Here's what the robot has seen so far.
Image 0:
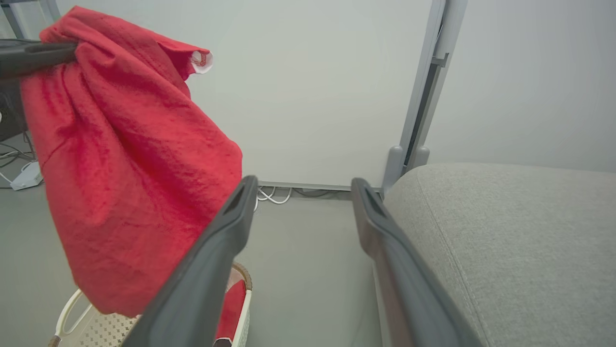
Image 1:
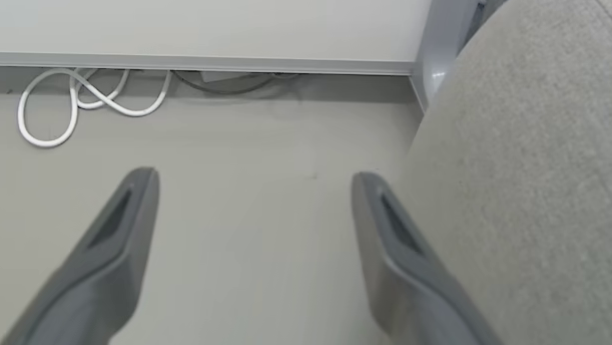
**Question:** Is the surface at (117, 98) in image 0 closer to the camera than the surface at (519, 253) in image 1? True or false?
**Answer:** true

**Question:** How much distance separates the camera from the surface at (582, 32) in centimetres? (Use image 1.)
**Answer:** 20.8

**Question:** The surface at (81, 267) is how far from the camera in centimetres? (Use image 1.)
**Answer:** 7.7

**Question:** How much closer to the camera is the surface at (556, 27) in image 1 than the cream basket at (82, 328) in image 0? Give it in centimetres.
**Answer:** 16.2

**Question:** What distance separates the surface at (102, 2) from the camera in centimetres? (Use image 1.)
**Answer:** 53.8

